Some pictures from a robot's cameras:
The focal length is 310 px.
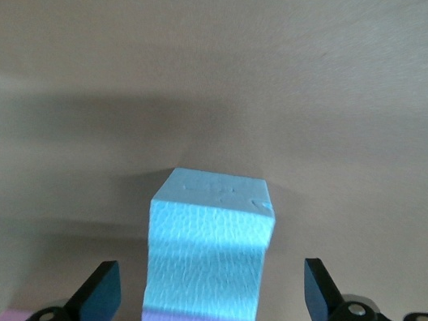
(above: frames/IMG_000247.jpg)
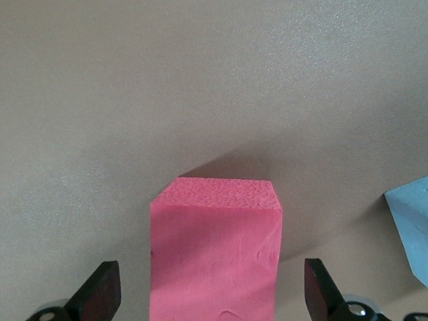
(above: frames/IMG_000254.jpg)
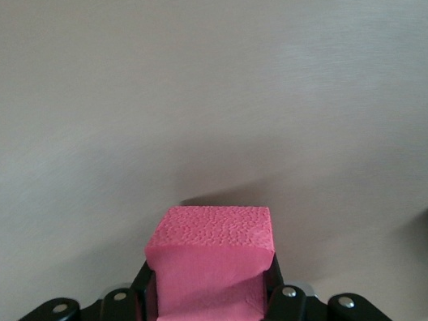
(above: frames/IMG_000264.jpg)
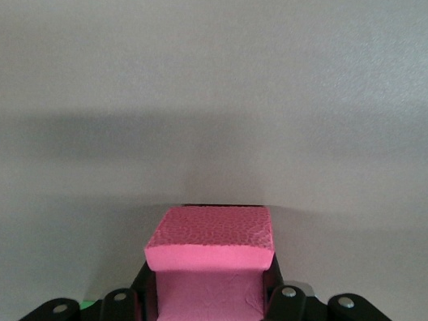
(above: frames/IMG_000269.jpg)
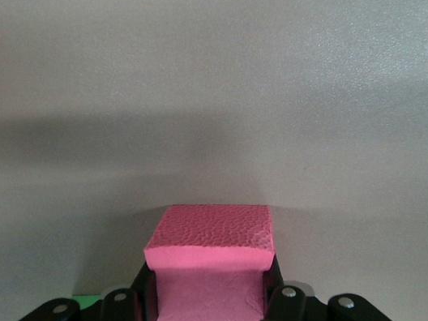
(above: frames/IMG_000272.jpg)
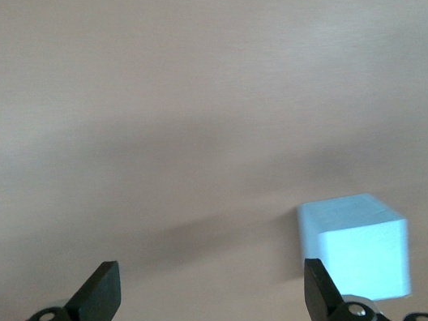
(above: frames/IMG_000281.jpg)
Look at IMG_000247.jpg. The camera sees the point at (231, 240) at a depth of 14.9 cm.
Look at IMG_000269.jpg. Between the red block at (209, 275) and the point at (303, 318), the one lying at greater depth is the red block at (209, 275).
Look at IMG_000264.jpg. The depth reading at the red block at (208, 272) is 13.2 cm.
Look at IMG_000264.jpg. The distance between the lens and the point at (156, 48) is 18.8 cm.
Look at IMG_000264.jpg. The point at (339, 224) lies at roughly 19.0 cm from the camera.
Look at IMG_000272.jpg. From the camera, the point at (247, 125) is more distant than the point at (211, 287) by 4.4 cm.
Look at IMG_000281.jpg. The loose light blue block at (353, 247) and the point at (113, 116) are 21.1 cm apart.
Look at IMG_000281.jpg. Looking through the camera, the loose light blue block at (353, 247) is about 22.0 cm away.
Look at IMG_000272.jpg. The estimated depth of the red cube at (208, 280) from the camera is 13.2 cm.
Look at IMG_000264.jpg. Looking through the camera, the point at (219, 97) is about 18.8 cm away.
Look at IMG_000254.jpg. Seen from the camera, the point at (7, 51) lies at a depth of 19.6 cm.
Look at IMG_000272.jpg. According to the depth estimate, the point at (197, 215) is 16.6 cm from the camera.
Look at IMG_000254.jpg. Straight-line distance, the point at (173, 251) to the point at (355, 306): 7.8 cm.
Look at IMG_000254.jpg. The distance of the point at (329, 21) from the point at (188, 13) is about 8.3 cm.
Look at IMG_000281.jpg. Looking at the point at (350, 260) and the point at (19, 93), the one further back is the point at (19, 93).
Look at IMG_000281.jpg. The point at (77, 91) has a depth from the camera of 25.8 cm.
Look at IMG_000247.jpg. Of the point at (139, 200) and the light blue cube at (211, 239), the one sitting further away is the point at (139, 200).
